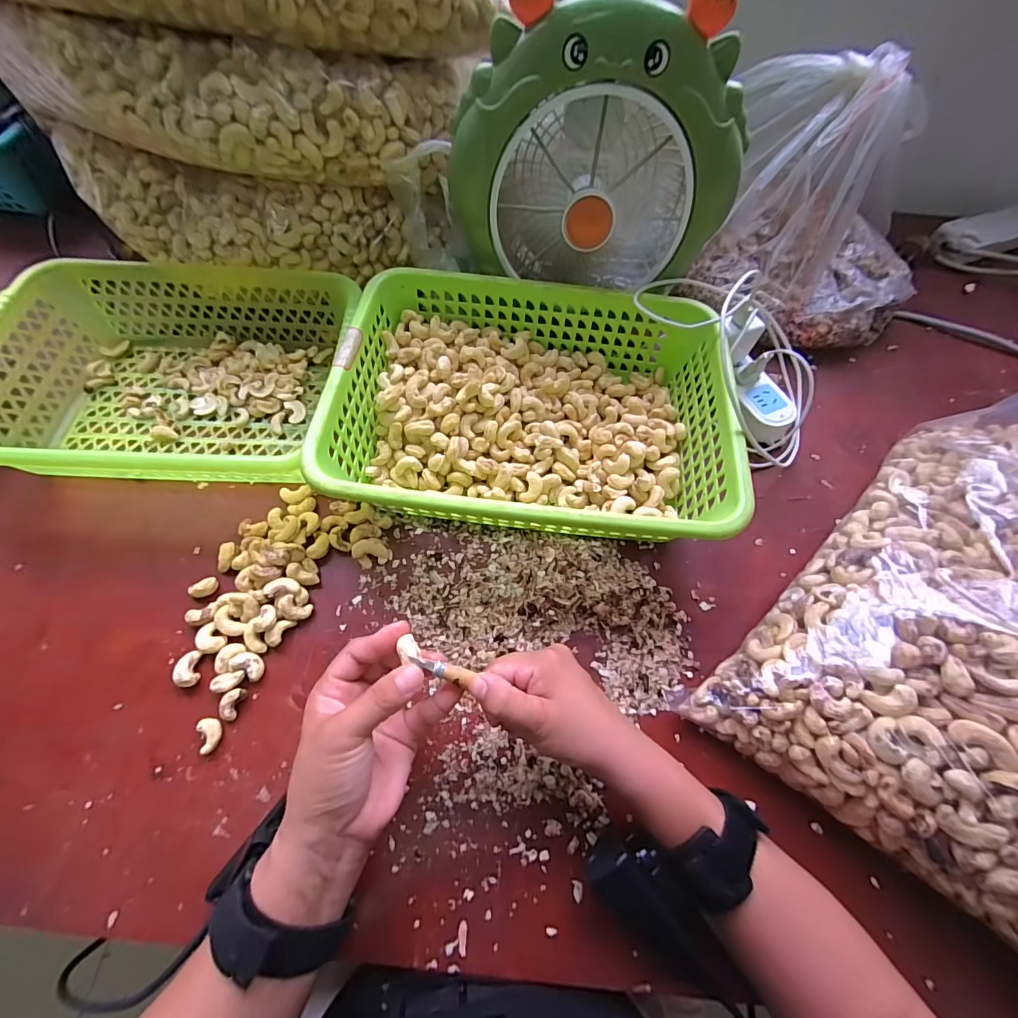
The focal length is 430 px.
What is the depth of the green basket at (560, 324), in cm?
40.9
